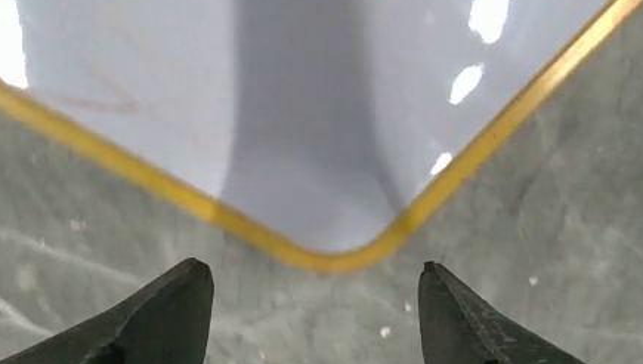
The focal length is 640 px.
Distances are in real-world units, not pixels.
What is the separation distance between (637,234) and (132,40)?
13.6cm

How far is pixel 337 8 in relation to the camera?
13.1 cm

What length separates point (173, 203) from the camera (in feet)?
0.51

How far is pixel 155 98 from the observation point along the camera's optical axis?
14.0cm

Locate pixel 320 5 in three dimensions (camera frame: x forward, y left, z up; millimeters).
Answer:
(130, 0, 36)

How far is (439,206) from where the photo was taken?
0.527ft

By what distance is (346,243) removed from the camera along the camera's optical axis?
6.53 inches

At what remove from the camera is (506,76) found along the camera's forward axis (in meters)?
0.14

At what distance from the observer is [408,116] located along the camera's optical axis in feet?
0.48

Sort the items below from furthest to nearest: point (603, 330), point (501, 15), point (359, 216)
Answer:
point (603, 330) > point (359, 216) > point (501, 15)

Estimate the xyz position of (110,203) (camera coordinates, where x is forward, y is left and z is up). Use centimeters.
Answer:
(15.6, 5.1, -0.5)

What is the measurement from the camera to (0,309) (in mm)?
173

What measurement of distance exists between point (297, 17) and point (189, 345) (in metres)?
0.07

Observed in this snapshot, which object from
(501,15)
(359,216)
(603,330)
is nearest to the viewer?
(501,15)

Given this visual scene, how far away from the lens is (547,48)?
0.450 ft

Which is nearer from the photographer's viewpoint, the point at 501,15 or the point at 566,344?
the point at 501,15

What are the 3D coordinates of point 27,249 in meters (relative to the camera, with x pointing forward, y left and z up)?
(0.162, 0.074, -0.017)

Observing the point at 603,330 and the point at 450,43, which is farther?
the point at 603,330

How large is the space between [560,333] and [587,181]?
5.5 centimetres

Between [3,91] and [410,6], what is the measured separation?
0.09 meters

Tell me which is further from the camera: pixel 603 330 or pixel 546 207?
pixel 603 330

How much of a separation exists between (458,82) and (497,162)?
2.5 centimetres

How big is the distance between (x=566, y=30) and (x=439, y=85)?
2.9 cm
